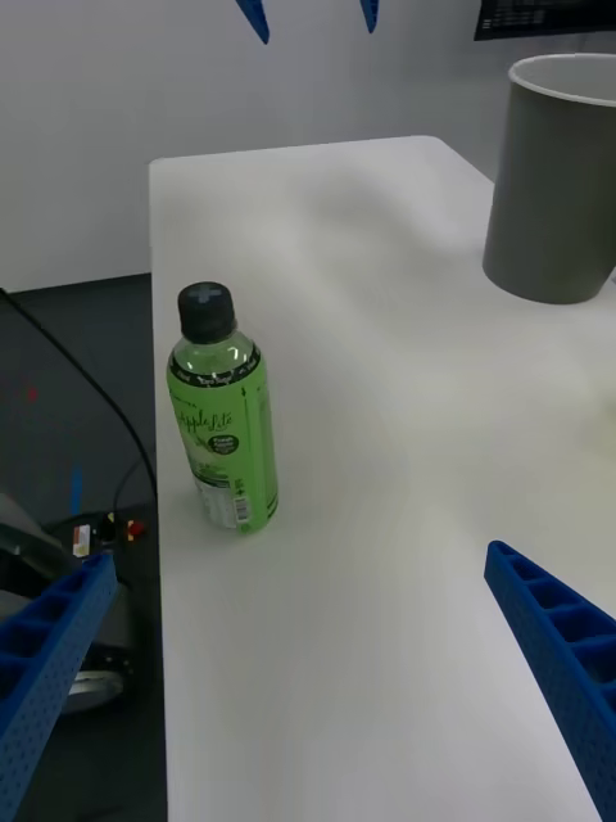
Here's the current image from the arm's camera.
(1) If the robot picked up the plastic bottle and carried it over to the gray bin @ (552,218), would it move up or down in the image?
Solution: Up
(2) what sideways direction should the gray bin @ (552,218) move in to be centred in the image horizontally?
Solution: Left
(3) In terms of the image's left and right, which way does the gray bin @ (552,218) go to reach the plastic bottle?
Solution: Left
